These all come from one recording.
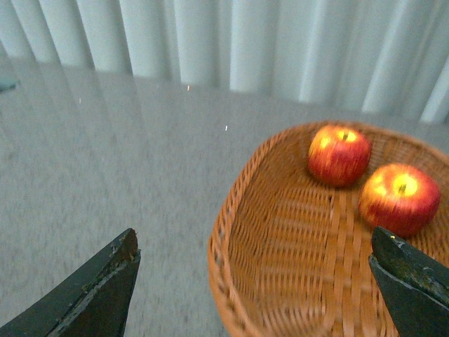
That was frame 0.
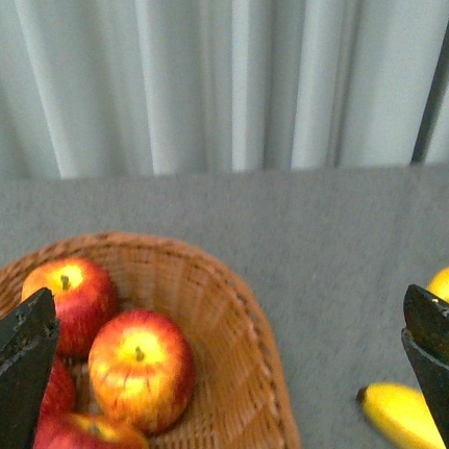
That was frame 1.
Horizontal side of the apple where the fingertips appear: right
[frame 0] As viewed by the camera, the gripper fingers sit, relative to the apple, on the left.
